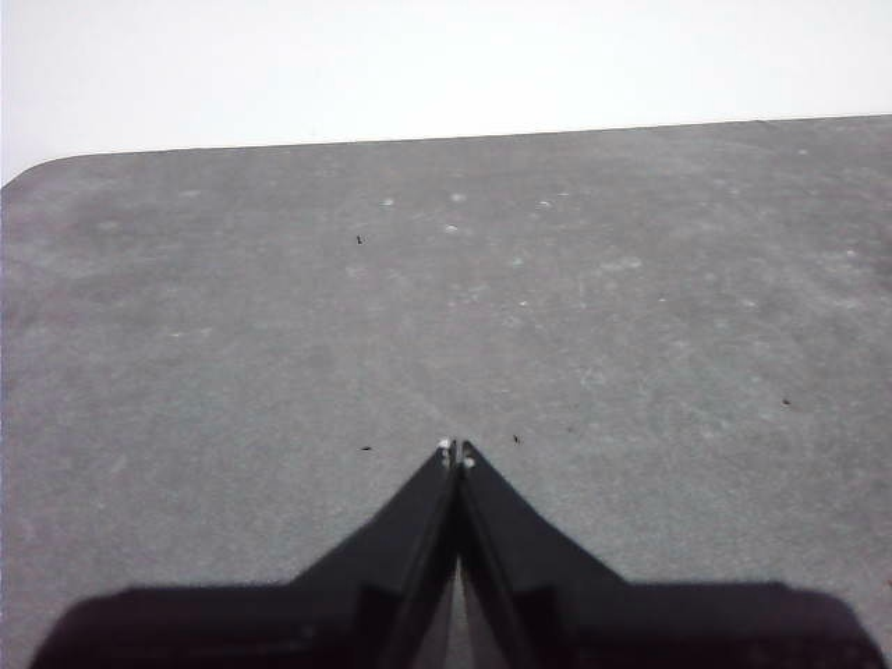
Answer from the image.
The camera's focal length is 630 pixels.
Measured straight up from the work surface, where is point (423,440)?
0.0 centimeters
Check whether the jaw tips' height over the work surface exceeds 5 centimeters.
Yes
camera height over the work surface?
21.3 centimeters
